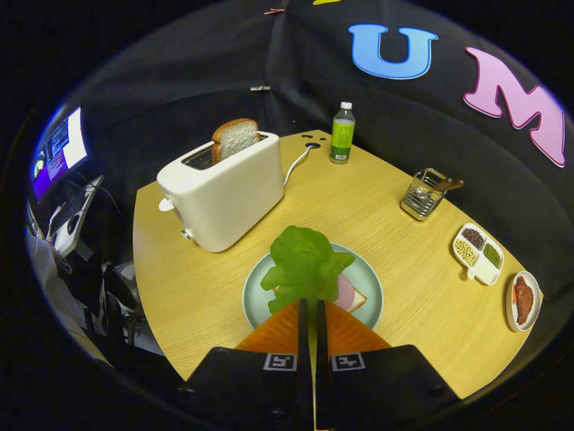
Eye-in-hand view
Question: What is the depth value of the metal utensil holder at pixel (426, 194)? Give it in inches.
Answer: Approximately 12.7 in

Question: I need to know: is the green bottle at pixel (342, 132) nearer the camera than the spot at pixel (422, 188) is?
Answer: No

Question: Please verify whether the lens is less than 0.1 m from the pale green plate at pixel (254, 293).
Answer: No

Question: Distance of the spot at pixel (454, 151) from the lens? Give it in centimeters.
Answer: Approximately 36.5 cm

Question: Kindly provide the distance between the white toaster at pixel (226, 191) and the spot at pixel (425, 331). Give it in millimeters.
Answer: Approximately 395 mm

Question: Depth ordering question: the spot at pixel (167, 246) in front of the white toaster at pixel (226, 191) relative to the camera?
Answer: No

